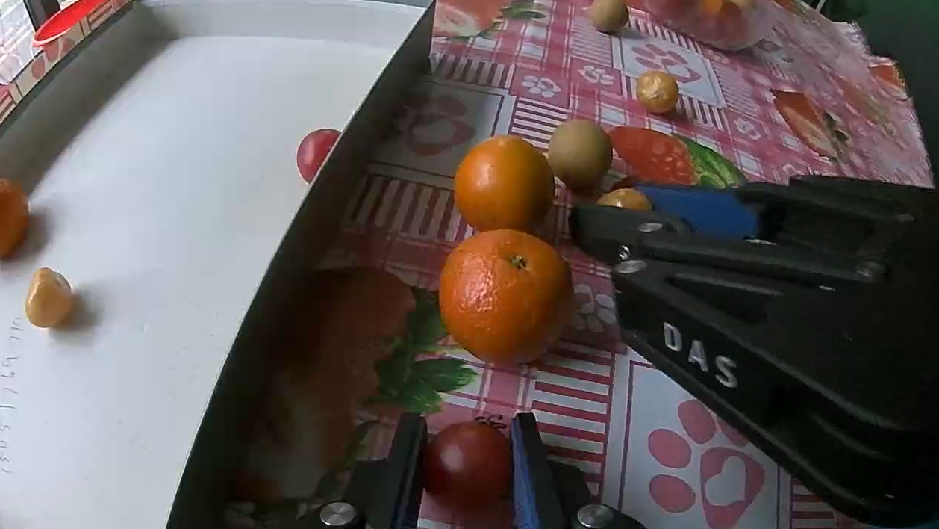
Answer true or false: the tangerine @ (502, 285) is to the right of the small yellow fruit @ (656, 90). False
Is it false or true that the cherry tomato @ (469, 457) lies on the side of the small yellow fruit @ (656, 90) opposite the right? True
